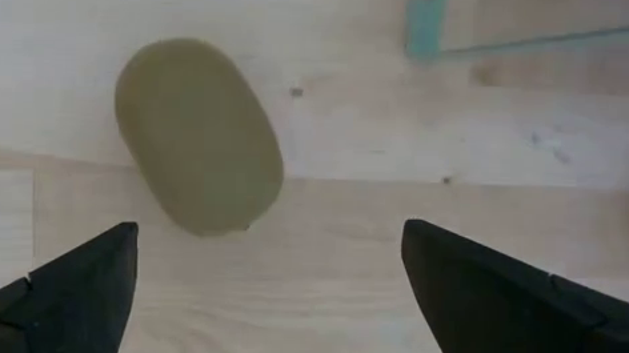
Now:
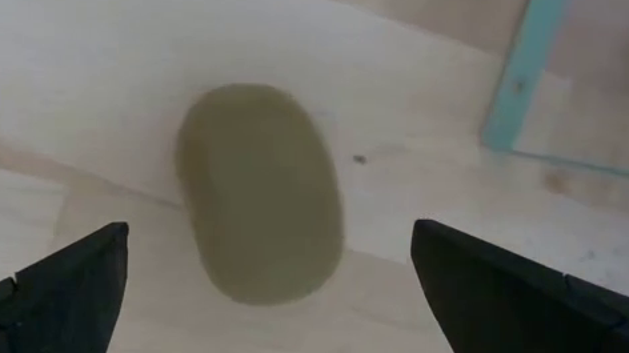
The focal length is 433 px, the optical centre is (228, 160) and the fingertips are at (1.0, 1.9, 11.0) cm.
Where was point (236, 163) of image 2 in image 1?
[175, 117]
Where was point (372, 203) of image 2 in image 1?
[314, 131]
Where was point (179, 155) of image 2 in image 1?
[118, 118]
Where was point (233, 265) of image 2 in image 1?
[194, 210]
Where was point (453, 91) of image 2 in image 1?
[368, 11]
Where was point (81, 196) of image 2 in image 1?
[49, 178]
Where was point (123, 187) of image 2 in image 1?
[83, 162]
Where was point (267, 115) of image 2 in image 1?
[194, 66]
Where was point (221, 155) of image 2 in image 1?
[160, 112]
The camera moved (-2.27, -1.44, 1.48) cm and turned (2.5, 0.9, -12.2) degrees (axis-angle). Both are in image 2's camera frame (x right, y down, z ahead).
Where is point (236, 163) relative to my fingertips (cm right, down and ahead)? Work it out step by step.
Match in image 1: (175, 117)
Lens distortion: small
Without the rotation = (175, 117) rotated by (-2.5, -0.9, 12.2) degrees = (177, 125)
Disparity in x = 177 - 236 = -59 px
Pixels from centre = 177 - 228 = -51 px
Depth = (focal length * move right - pixels from centre * move ahead) / disparity = (433 * (-2.27) - (-51) * 1.48) / (-59) = (-982.91 - (-75.48)) / (-59) = -907.43 / (-59) = 15.4 cm
Right of the camera = (x - centre x) * depth / focal length = (236 - 228) * 15.4 / 433 = 0.3 cm
Down from the camera = (y - centre y) * depth / focal length = (163 - 160) * 15.4 / 433 = 0.1 cm
Offset = (right, down, depth) - fingertips = (0.3, 0.1, 15.4) - (1.0, 1.9, 11.0) = (-0.7, -1.8, 4.4) cm
Between the fingers? no
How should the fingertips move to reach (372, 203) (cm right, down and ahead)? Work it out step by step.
Match in image 1: (314, 131)
Lens distortion: small
Without the rotation = (314, 131) rotated by (-2.5, -0.9, 12.2) degrees = (309, 168)
Disparity in x = 309 - 372 = -63 px
Pixels from centre = 309 - 228 = 81 px
Depth = (focal length * move right - pixels from centre * move ahead) / disparity = (433 * (-2.27) - 81 * 1.48) / (-63) = (-982.91 - 119.88) / (-63) = -1102.79 / (-63) = 17.5 cm
Right of the camera = (x - centre x) * depth / focal length = (372 - 228) * 17.5 / 433 = 5.8 cm
Down from the camera = (y - centre y) * depth / focal length = (203 - 160) * 17.5 / 433 = 1.7 cm
Offset = (right, down, depth) - fingertips = (5.8, 1.7, 17.5) - (1.0, 1.9, 11.0) = (4.8, -0.2, 6.5) cm
Between the fingers? no
